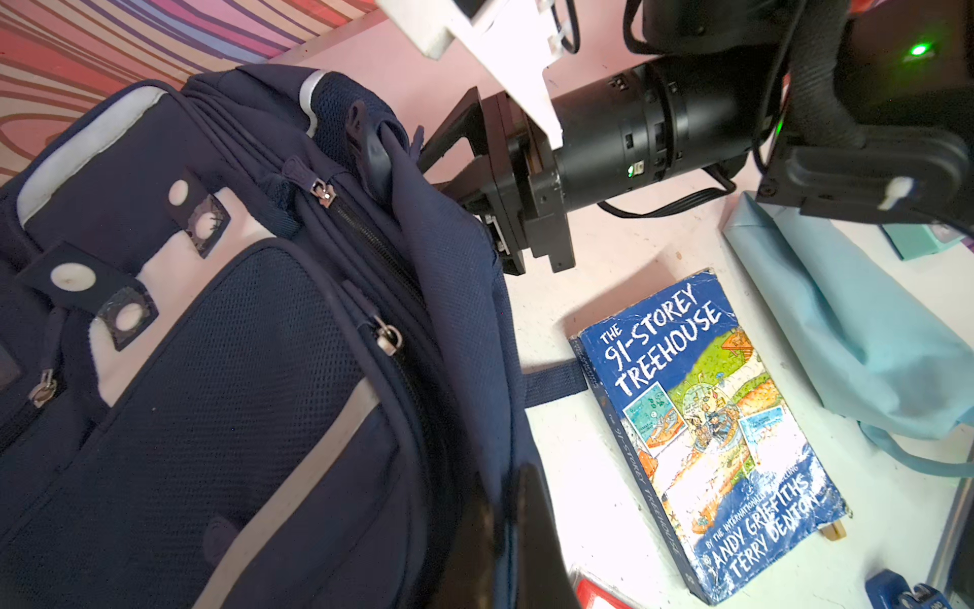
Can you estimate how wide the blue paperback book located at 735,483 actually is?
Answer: 13.3 centimetres
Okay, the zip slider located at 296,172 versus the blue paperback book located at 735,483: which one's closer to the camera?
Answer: the zip slider
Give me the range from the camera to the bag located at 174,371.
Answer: 15.6 centimetres
